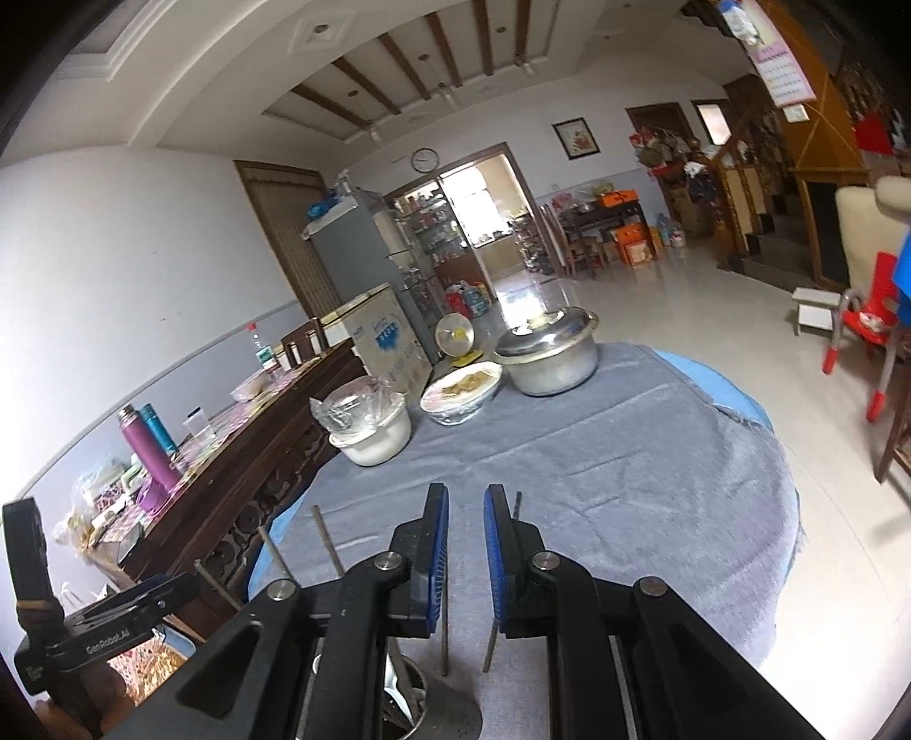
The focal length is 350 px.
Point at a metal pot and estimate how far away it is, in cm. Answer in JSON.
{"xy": [548, 356], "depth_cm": 57.0}
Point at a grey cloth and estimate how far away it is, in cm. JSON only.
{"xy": [633, 476], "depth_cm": 38.1}
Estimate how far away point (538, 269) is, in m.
4.78
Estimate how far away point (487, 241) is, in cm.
463.2
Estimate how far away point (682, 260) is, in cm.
298.2
